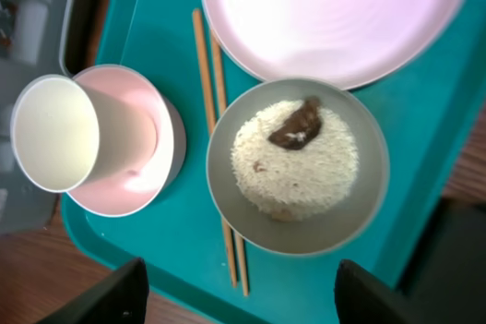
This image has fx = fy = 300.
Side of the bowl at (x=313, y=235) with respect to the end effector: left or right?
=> For the bowl at (x=313, y=235), it's right.
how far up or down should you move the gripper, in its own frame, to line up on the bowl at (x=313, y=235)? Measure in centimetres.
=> It's 6.6 centimeters down.
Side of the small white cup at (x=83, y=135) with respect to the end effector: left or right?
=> For the small white cup at (x=83, y=135), it's left.
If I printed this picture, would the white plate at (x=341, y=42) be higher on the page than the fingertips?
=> Yes.
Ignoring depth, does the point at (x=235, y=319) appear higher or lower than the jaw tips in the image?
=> In the image, the point at (x=235, y=319) appears lower than the jaw tips.
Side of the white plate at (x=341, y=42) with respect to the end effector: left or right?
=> For the white plate at (x=341, y=42), it's right.
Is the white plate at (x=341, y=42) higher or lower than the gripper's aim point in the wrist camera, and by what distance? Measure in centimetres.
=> Estimate: 6.2 centimeters up.
